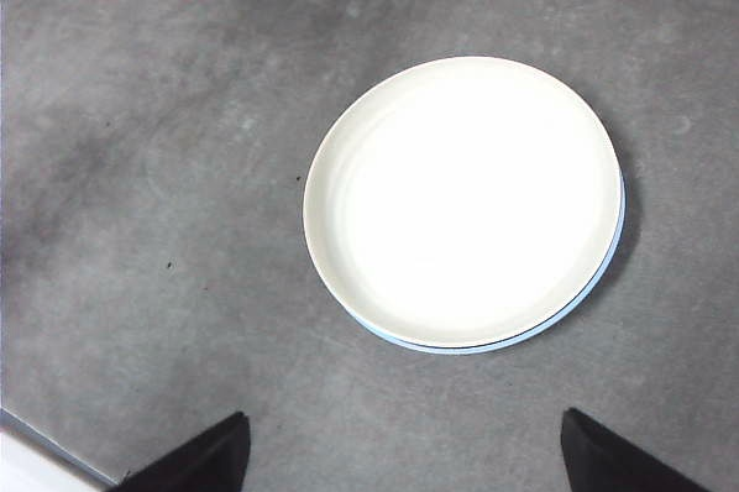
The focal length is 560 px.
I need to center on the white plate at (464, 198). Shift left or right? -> Right
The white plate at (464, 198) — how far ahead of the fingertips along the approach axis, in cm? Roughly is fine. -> 29 cm
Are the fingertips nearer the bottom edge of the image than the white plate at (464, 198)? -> Yes
